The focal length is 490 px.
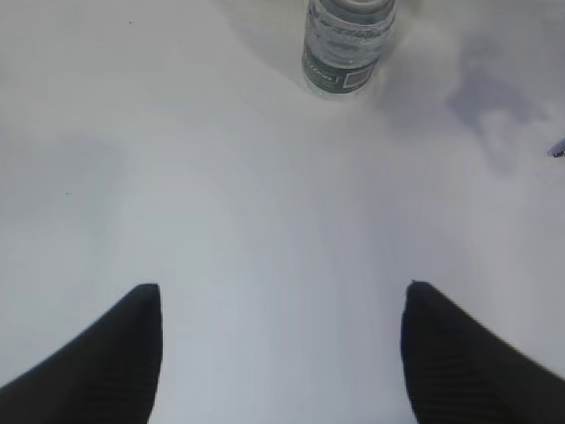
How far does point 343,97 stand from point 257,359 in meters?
0.230

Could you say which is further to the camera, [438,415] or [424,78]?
[424,78]

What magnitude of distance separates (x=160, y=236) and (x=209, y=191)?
0.186ft

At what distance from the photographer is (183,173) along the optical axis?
1.388ft

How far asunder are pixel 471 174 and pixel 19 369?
40.9 centimetres

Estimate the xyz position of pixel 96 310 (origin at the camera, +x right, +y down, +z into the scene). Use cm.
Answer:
(-15.5, 8.2, 41.3)

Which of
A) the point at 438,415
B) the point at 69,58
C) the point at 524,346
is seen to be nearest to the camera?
the point at 438,415

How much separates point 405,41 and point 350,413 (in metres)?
0.317

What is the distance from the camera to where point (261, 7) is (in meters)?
0.437

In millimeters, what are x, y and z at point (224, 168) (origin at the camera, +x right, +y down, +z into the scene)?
(-51, -38, 423)

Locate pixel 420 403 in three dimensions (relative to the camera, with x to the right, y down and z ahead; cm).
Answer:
(3.0, 4.1, 11.0)

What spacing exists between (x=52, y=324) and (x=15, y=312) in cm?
3.3

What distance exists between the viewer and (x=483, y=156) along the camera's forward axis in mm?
421

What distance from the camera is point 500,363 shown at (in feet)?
0.276

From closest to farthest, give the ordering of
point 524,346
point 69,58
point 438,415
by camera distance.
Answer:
point 438,415, point 524,346, point 69,58

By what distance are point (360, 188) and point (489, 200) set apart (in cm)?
10.7

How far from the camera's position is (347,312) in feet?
1.343

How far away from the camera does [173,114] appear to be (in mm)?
429

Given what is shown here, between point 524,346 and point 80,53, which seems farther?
point 80,53

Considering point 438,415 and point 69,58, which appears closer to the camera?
point 438,415

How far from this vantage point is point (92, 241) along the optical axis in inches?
16.47

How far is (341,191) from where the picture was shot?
0.420 m

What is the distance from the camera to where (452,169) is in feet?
1.379
